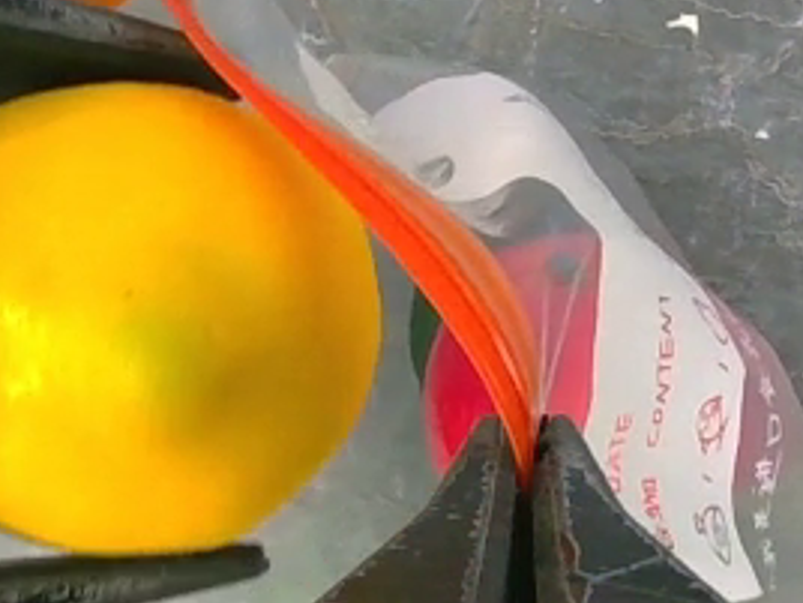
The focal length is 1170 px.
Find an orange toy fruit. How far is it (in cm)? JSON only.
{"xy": [124, 295], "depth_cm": 12.8}
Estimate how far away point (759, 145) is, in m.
0.40
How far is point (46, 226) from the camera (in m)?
0.13
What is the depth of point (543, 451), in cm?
13.3
